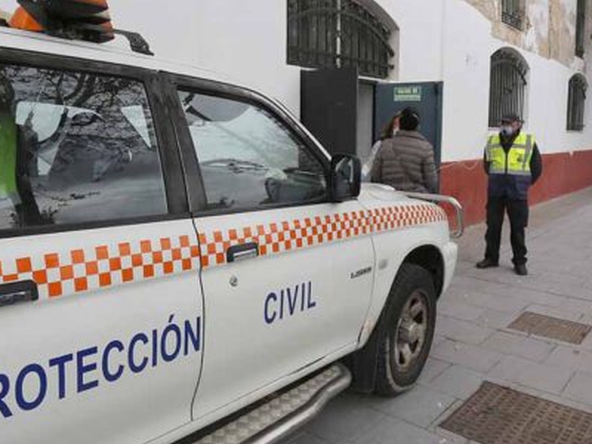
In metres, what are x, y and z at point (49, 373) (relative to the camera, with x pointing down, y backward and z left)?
(0.43, -1.61, 0.70)

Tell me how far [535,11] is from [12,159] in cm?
1245

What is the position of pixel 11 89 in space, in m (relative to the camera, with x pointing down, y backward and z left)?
(-0.40, -1.72, 0.87)

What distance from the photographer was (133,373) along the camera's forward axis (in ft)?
6.04

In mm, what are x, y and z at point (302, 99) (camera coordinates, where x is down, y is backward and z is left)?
(-1240, -5970, -60)

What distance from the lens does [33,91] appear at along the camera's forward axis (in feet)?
5.85

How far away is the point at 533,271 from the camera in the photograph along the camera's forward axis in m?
7.13

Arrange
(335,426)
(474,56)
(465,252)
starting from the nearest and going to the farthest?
(335,426) → (465,252) → (474,56)

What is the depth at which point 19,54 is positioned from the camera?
5.65ft

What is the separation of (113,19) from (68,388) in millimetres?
3095

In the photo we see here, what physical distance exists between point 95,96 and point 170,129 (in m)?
0.30

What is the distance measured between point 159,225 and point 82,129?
42 centimetres

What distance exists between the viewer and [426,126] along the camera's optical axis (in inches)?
272

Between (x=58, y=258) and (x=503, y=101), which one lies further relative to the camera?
(x=503, y=101)

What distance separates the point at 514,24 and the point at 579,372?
8.87 meters

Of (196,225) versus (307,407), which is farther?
(307,407)

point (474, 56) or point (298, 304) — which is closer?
point (298, 304)

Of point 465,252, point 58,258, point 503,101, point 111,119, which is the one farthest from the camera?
point 503,101

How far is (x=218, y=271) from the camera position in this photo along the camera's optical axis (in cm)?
214

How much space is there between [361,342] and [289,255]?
3.05ft

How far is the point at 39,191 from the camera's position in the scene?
1748mm

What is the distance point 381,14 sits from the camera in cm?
732

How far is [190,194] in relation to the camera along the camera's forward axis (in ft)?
7.04
